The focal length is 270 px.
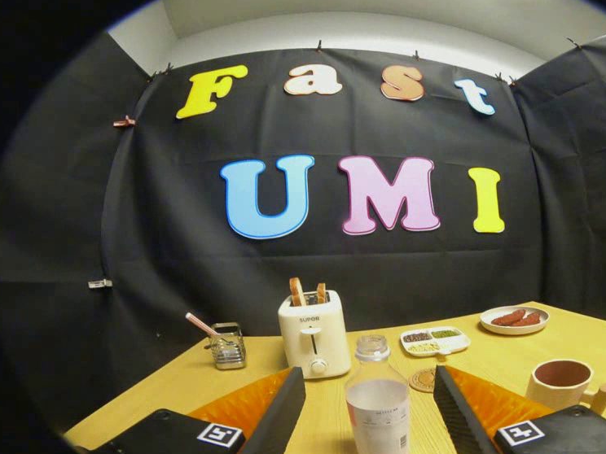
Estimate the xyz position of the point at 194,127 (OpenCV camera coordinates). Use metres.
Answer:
(-0.452, -0.451, 0.925)

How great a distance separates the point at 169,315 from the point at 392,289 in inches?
30.80

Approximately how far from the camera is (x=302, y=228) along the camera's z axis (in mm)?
841

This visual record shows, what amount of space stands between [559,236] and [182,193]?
5.015 feet

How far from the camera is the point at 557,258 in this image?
0.75 m

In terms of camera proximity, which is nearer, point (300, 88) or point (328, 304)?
point (328, 304)

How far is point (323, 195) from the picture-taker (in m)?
0.86

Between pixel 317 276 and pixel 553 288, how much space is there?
3.427 ft

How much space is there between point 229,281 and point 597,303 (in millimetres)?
1427

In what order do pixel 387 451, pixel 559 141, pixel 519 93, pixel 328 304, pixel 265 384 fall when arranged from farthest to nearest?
pixel 519 93 → pixel 559 141 → pixel 328 304 → pixel 387 451 → pixel 265 384

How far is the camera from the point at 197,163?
893 millimetres

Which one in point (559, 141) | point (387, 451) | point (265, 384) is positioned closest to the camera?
point (265, 384)

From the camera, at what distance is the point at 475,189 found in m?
0.86

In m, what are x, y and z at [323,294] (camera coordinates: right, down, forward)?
(0.039, 0.157, 0.530)

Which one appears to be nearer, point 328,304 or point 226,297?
point 328,304

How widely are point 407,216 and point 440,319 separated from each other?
17.04 inches

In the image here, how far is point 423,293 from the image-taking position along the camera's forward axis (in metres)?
0.79

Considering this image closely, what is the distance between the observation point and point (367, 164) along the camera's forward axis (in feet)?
2.86

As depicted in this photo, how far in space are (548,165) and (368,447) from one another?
139.5 cm

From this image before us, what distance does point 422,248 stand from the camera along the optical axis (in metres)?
0.82

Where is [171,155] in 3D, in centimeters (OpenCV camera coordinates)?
(-52.0, -32.0, 90.4)

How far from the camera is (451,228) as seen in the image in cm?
82.9

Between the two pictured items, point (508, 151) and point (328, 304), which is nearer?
point (328, 304)
